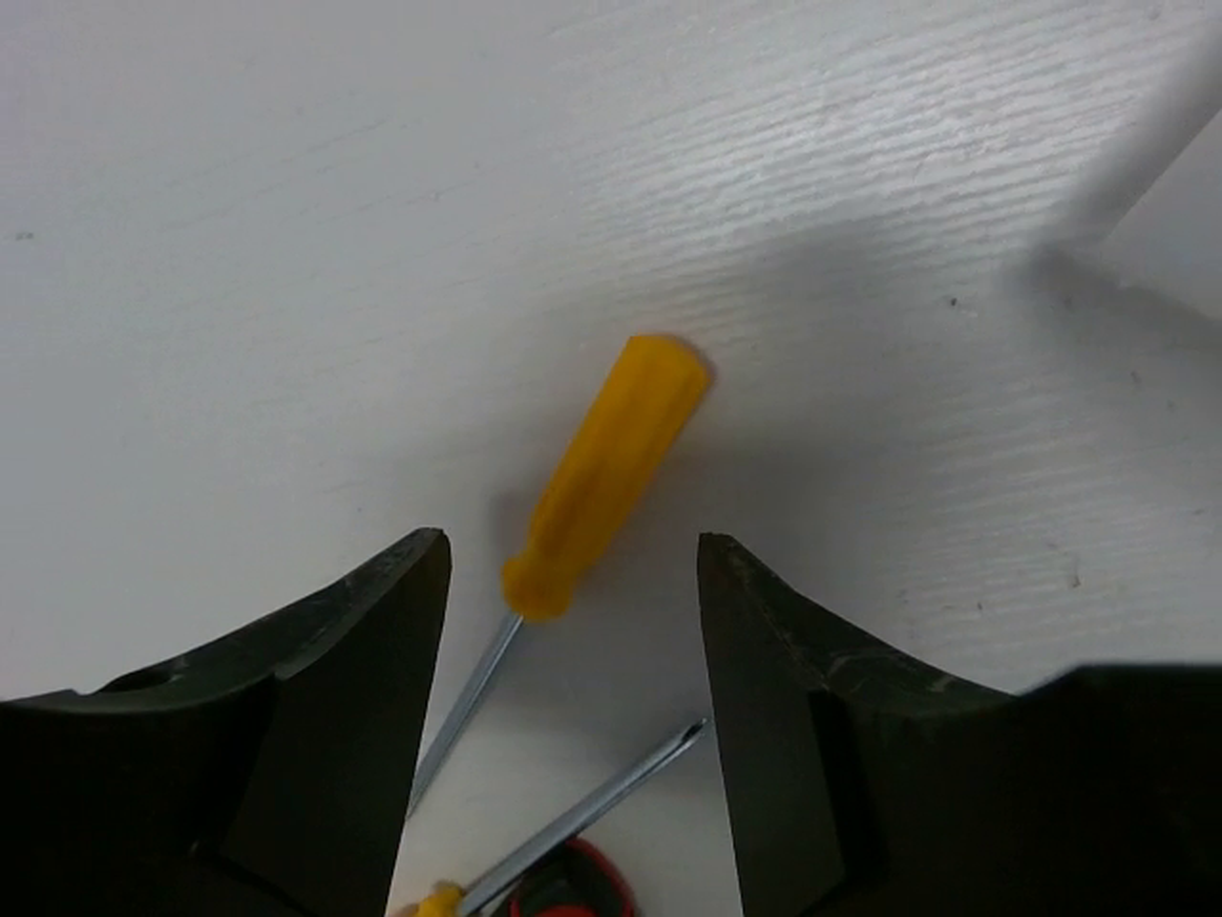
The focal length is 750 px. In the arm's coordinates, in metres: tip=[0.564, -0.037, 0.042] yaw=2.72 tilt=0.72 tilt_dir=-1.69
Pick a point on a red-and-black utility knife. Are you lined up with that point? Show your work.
Red-and-black utility knife: pixel (575, 883)
Where the gripper would land if lowered vertically: (583, 536)
Offset right in the image ≈ -0.006 m
Offset up in the image ≈ -0.098 m
Image right, in the arm's axes = (cos(yaw), sin(yaw)) = (cos(2.72), sin(2.72)) = (-0.912, 0.409)
Image up, in the arm's axes = (-sin(yaw), cos(yaw)) = (-0.409, -0.912)
Move = offset right * image right + offset up * image up = -0.006 * (-0.912, 0.409) + (-0.098) * (-0.409, -0.912) = (0.046, 0.087) m
Target = tip + move = (0.564, -0.037) + (0.046, 0.087) = (0.610, 0.050) m
Length of the move = sqrt(0.046^2 + 0.087^2) = 0.098 m
Lined up (within 0.02 m)? 0.098 >= 0.02, so no
